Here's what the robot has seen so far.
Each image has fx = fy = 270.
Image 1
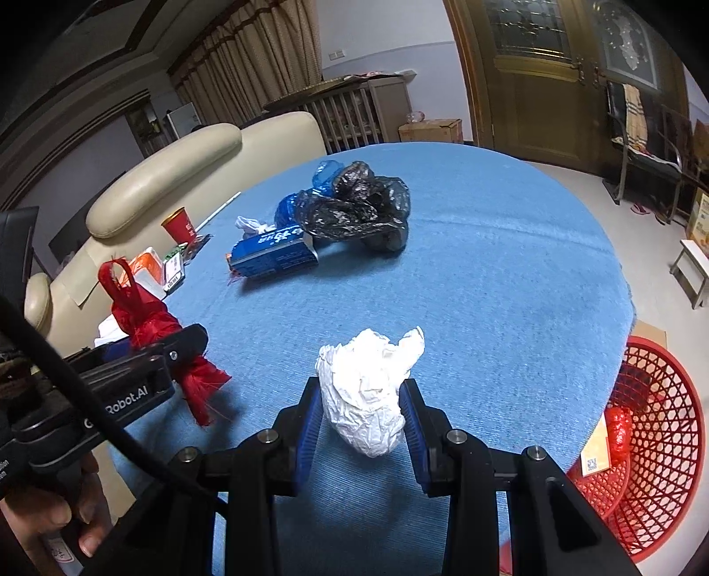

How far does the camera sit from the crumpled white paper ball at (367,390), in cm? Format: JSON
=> {"answer_cm": 10.2}
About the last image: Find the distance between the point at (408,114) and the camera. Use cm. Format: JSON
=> {"answer_cm": 191.2}
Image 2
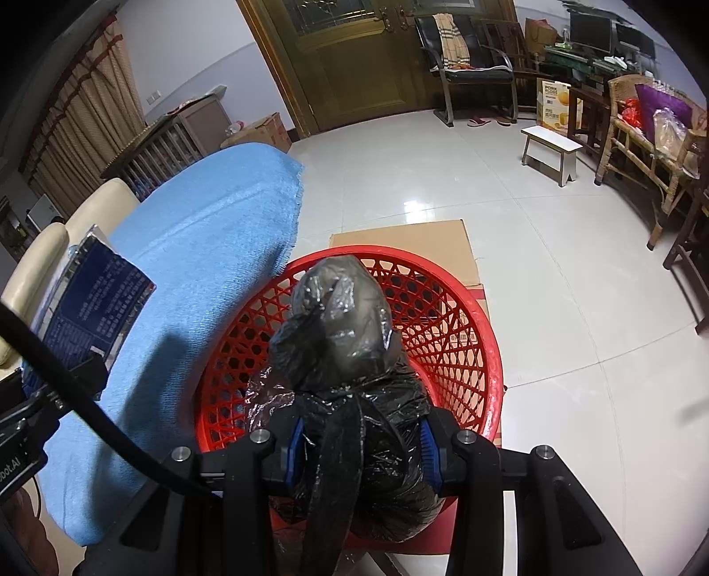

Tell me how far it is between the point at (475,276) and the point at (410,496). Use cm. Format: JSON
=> {"answer_cm": 32.4}
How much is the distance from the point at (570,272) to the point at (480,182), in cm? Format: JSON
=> {"answer_cm": 64.9}
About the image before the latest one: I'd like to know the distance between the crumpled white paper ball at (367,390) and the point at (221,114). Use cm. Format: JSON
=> {"answer_cm": 433.6}
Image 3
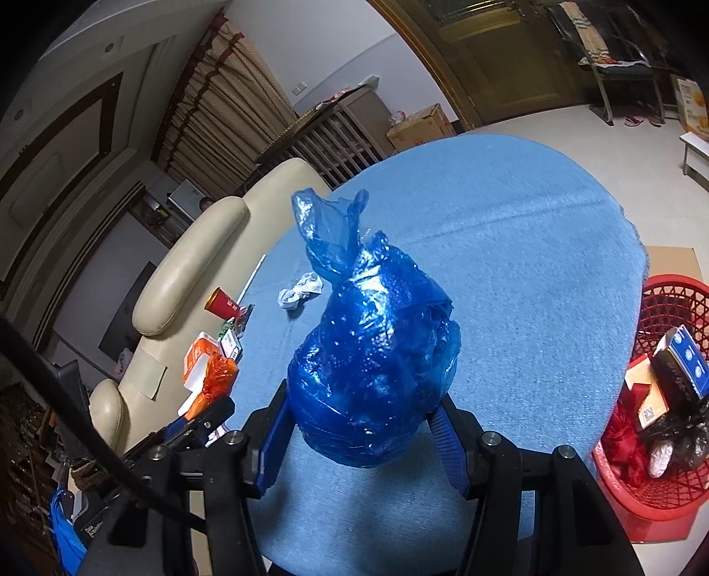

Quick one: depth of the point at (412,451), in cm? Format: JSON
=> {"answer_cm": 19.2}
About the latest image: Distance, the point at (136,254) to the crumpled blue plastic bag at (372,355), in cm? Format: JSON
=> {"answer_cm": 451.4}
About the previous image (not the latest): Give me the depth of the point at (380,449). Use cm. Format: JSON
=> {"answer_cm": 7.8}
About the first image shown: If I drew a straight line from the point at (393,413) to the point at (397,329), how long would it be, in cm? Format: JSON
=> {"answer_cm": 11.8}
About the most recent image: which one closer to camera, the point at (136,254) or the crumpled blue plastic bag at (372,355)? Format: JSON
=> {"answer": "crumpled blue plastic bag at (372,355)"}
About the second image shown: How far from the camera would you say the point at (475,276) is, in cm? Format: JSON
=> {"answer_cm": 34.5}
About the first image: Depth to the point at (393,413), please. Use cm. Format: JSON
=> {"answer_cm": 10.3}
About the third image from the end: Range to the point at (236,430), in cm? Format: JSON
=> {"answer_cm": 18.8}
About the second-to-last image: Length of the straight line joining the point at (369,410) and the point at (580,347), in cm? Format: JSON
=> {"answer_cm": 85.3}
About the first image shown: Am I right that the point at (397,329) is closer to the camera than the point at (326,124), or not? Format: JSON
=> {"answer": true}
